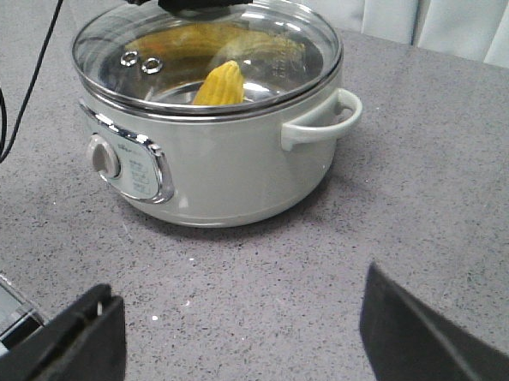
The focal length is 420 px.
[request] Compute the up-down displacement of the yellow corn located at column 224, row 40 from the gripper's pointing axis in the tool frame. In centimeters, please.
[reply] Move 6.7cm up.
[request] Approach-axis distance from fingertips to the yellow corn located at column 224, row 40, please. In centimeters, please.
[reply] 41.0cm along the approach axis.
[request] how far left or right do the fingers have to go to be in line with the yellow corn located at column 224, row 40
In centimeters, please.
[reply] About 1.5cm left, I think.
